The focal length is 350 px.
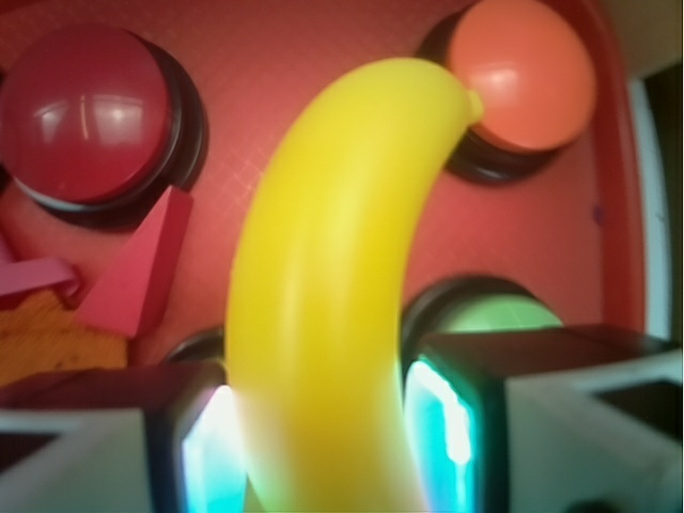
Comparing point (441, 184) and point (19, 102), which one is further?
point (441, 184)

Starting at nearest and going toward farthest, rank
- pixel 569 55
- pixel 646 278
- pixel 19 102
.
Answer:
1. pixel 19 102
2. pixel 569 55
3. pixel 646 278

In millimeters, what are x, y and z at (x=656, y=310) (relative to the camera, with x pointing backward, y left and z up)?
(-194, -201, -30)

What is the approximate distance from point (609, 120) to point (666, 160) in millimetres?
64

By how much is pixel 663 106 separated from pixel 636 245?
0.10 meters

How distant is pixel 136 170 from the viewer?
12.9 cm

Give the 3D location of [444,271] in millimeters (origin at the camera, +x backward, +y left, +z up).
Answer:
(-173, -59, -5)

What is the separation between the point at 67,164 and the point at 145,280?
0.05 metres

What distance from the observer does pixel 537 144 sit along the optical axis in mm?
144

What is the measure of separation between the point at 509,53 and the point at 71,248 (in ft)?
0.68

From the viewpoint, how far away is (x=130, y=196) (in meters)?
0.14

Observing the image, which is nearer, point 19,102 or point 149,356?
point 19,102

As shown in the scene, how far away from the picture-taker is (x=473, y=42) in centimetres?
13.7

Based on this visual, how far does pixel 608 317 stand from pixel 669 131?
125 millimetres

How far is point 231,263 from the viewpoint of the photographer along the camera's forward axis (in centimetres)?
16.3

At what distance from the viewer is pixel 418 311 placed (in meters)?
0.16

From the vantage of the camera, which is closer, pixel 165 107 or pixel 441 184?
pixel 165 107

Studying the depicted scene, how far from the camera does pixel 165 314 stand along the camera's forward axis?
0.526 feet

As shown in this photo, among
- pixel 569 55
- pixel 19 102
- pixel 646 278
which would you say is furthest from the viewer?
pixel 646 278

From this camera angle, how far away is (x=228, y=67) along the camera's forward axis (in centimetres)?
16.2

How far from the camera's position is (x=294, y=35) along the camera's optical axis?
165 millimetres

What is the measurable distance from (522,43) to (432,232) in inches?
3.51

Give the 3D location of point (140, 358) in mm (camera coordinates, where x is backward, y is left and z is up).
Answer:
(-160, 85, -45)
